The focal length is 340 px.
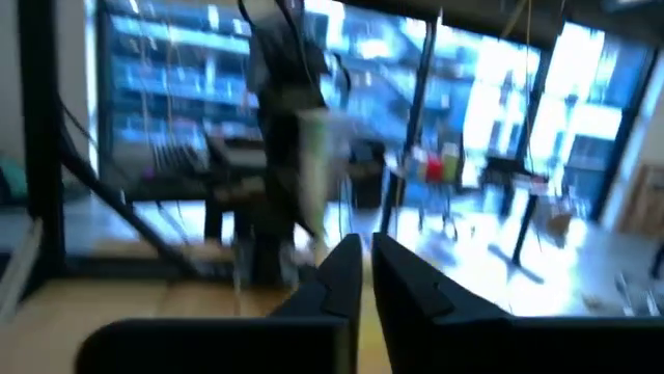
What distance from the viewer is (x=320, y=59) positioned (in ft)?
1.258

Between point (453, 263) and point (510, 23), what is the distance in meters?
2.514

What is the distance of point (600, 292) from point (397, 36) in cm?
297.8

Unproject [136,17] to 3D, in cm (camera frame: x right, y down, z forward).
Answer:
(-185.8, -154.7, 304.2)

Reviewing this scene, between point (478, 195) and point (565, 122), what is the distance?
1343 mm

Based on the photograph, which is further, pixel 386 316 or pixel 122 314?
pixel 122 314

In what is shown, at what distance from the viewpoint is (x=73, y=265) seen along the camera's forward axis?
57.1 cm

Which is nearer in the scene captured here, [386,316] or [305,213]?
[386,316]

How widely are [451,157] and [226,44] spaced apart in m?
2.360

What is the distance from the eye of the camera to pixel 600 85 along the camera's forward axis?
3829 millimetres

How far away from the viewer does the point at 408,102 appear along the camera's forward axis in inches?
145.12

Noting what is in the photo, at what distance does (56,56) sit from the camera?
0.476 metres

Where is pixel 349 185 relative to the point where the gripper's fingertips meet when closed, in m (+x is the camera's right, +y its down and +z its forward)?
(0.001, -0.019, 0.280)

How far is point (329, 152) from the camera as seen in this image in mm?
325

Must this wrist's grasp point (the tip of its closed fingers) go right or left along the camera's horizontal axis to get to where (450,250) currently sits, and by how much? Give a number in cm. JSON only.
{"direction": "right", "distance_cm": 107.2}

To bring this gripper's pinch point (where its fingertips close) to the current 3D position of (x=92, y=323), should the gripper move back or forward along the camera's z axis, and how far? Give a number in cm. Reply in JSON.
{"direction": "forward", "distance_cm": 36.7}

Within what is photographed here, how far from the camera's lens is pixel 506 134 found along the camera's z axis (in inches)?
153.72

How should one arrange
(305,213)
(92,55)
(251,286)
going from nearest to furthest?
(305,213)
(251,286)
(92,55)

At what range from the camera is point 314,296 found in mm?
64

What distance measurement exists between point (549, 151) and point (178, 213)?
4.308 meters

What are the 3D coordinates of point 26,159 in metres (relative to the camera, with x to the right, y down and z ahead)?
(-0.471, -0.040, 0.500)

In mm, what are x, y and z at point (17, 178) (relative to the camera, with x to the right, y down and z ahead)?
(-2509, -62, 2586)

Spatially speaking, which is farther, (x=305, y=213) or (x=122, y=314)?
(x=122, y=314)

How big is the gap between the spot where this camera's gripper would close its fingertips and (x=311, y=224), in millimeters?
184

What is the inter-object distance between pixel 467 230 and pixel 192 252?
3.593 meters

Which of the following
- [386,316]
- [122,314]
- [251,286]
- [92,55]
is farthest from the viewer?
[92,55]

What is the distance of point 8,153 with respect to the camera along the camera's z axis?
255.3 centimetres
